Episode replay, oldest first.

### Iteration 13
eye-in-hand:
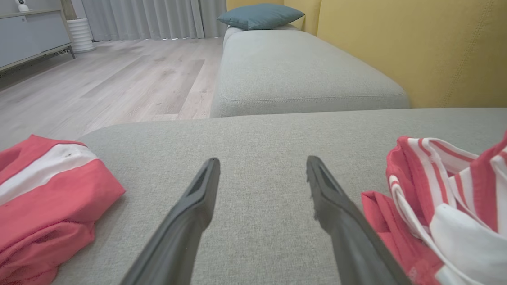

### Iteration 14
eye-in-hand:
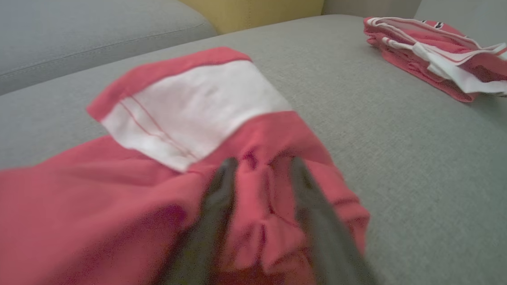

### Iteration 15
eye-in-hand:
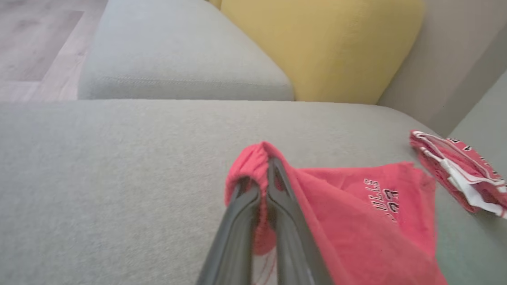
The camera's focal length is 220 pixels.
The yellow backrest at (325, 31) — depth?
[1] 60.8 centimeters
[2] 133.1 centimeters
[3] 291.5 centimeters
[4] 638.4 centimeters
[1]

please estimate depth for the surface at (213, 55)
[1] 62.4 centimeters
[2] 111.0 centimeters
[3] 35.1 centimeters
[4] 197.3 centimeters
[1]

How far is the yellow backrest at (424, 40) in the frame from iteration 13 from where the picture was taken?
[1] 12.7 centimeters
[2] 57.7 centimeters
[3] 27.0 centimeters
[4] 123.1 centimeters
[2]

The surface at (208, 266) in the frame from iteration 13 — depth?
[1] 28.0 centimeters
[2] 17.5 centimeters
[2]

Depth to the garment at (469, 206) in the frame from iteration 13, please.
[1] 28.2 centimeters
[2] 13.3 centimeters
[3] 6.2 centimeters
[2]

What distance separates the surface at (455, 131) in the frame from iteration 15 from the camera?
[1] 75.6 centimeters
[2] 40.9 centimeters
[1]

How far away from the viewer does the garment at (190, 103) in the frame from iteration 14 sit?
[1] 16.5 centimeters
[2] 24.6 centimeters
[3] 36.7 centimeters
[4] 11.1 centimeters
[4]

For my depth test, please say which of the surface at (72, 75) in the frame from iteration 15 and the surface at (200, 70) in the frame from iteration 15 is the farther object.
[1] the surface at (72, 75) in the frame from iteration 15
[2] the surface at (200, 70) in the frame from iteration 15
[1]

